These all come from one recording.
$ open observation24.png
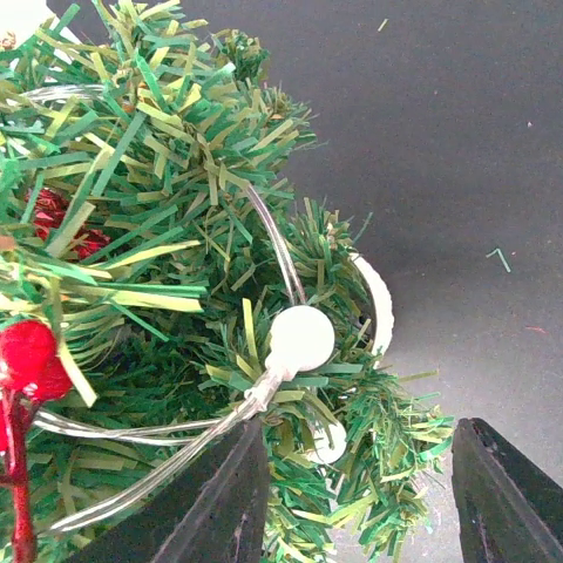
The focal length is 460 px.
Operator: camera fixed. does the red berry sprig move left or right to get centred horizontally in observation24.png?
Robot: right
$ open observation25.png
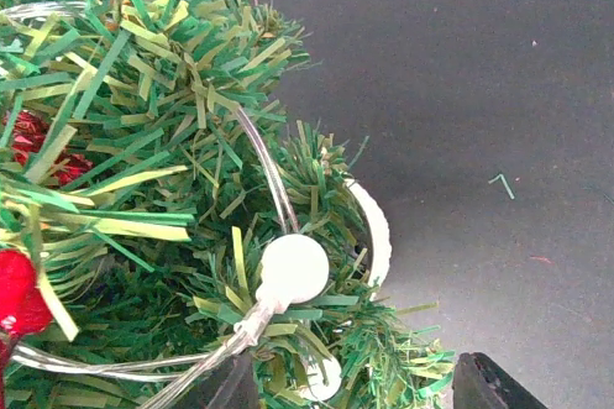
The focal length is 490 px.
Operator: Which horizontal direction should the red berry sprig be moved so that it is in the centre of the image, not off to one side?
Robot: right
